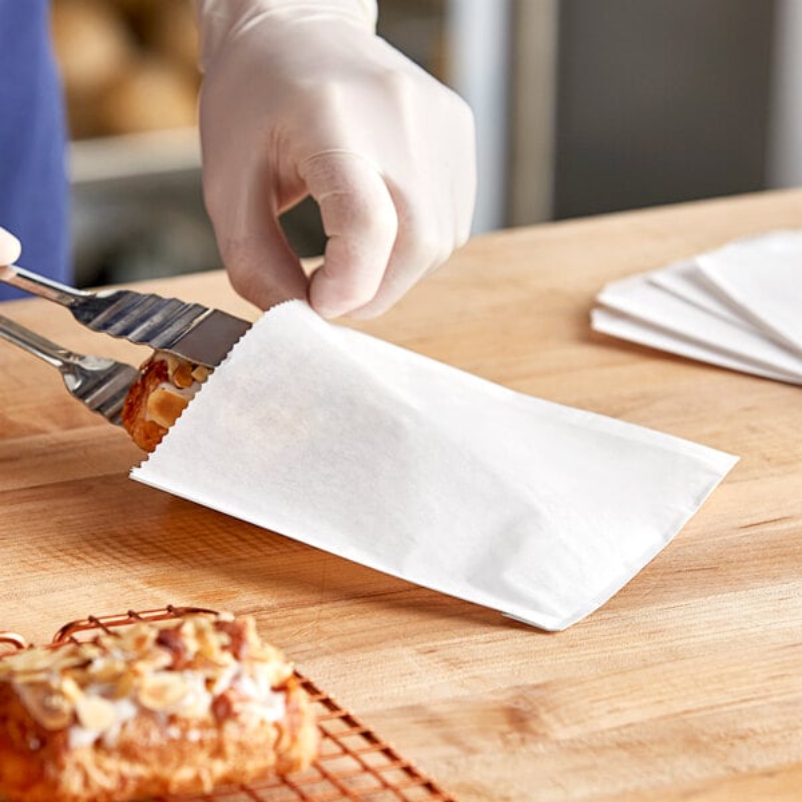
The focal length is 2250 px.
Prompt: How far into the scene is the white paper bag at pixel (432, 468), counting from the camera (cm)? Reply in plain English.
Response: In camera coordinates, the white paper bag at pixel (432, 468) has a depth of 75.3 cm.

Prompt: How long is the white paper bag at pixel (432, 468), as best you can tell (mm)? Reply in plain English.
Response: At full length, the white paper bag at pixel (432, 468) measures close to 170 mm.

